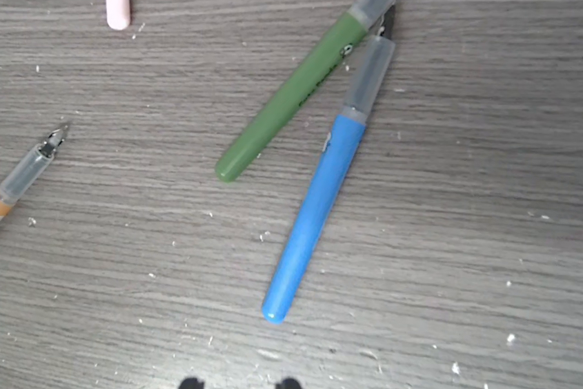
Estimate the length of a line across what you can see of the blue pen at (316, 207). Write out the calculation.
Physical span ≈ 12.2 cm
Edges: (272, 322), (395, 8)
Apparent span = √((395 − 272)² + (322 − 8)²) = 337 px
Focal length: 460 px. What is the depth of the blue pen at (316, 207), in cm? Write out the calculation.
Distance from the camera = focal length × physical span ÷ apparent span = 460 × 12.2 ÷ 337 = 16.7 cm
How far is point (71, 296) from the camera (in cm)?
22.0
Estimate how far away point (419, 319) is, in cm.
17.2
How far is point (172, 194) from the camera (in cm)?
20.7
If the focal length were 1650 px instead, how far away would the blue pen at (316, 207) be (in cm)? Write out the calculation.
Distance from the camera = focal length × physical span ÷ apparent span = 1650 × 12.2 ÷ 337 = 59.7 cm
